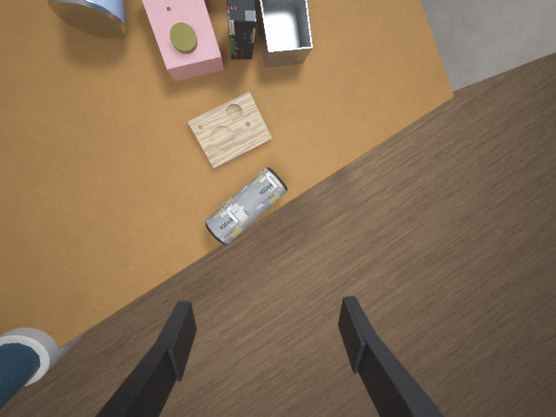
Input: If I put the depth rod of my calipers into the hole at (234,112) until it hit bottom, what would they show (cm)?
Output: 0.8
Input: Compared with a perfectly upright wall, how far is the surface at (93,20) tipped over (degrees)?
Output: 0
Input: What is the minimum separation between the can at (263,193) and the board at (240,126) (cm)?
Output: 3.8
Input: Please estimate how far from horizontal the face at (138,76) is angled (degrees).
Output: 0
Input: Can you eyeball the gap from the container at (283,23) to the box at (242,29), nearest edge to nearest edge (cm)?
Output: 1.4
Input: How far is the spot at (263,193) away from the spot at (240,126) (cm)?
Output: 11.6
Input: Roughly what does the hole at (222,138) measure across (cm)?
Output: 3.8
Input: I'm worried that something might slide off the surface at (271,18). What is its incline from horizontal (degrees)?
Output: 0
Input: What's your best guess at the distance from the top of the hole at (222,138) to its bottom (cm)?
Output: 0.3
